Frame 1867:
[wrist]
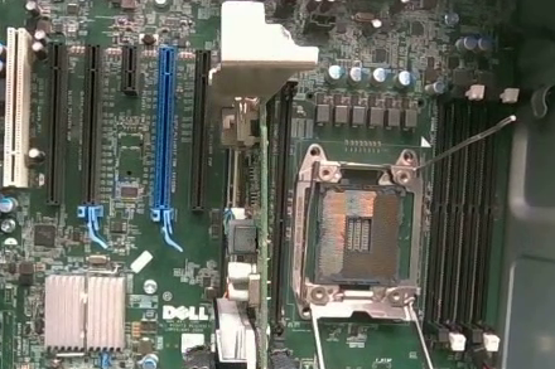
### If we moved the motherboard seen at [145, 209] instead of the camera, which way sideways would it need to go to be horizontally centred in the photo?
right

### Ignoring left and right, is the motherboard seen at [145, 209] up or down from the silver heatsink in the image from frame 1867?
up

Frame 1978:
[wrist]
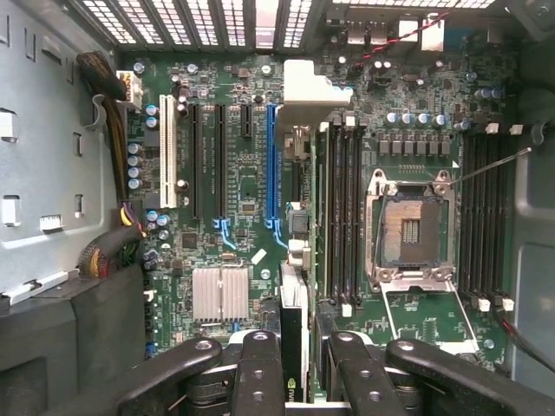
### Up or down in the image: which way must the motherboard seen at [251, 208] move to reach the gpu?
down

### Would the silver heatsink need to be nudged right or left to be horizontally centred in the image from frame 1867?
right

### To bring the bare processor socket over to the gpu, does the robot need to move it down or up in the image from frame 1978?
down

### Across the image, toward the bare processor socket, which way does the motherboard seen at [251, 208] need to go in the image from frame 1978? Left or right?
right

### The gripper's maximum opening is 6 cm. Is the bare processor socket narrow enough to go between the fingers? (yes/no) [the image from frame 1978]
yes

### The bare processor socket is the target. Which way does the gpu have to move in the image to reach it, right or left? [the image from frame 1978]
right

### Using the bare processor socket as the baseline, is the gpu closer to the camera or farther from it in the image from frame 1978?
closer

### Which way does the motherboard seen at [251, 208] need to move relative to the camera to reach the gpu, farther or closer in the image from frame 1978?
closer

